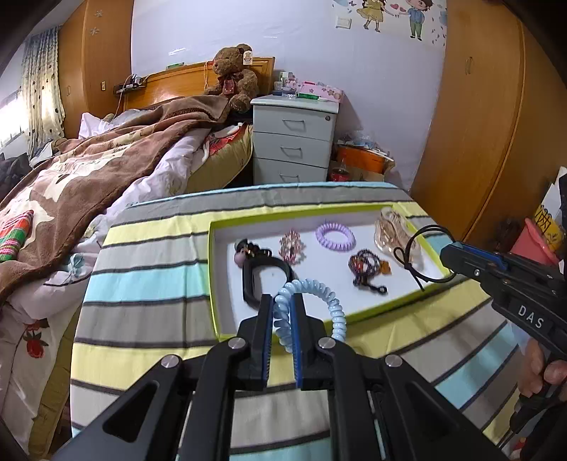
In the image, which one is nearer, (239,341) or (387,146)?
(239,341)

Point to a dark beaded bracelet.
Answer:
(365, 267)

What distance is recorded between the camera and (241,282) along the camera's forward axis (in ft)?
0.766

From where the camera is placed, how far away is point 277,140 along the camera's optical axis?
0.966m

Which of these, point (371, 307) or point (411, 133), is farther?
point (411, 133)

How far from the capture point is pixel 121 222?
0.978 feet

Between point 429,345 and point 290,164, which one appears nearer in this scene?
point 429,345

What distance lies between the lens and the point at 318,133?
0.895 meters

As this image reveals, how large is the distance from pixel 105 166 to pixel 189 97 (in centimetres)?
56.7

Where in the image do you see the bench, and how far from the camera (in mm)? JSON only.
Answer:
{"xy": [149, 283], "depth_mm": 221}

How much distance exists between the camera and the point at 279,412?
0.140m

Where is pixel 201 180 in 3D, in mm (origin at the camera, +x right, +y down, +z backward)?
(-295, -236, -752)

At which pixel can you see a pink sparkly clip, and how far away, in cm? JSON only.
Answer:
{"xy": [292, 246], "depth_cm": 27.3}

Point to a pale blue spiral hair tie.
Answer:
(319, 301)

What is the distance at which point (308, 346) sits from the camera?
0.257 ft

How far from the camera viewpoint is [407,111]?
1021 millimetres

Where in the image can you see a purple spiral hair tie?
[335, 235]

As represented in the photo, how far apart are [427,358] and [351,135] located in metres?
1.302

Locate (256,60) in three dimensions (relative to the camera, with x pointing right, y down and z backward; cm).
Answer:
(-15.0, -113.5, -99.2)

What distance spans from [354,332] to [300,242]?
134 mm

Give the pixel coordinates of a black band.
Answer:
[262, 275]

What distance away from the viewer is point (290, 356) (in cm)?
17.9

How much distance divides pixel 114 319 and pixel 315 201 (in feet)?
1.117
